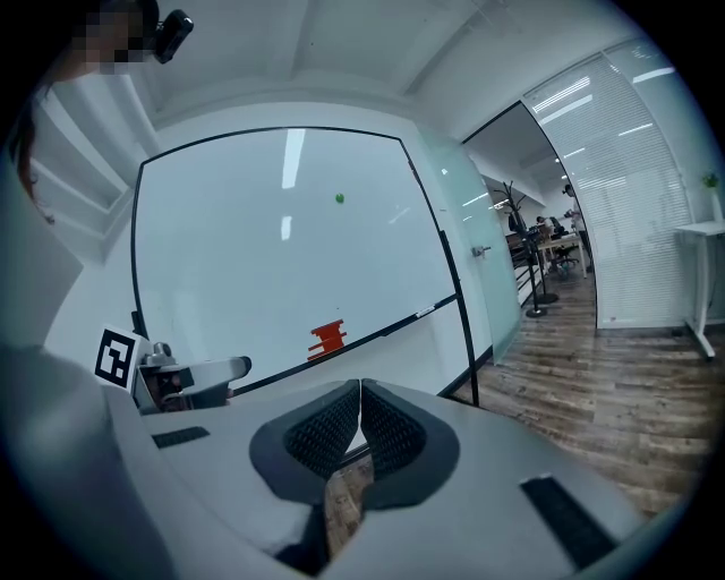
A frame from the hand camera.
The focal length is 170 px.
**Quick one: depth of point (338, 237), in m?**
0.557 m or so.

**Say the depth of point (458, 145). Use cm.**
145.1 cm.

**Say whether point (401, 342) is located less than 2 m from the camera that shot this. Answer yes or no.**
Yes.

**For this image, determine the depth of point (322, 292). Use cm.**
52.3 cm.

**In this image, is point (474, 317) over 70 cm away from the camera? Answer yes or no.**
Yes.

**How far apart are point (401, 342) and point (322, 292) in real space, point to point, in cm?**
Straight line: 65.3 cm.

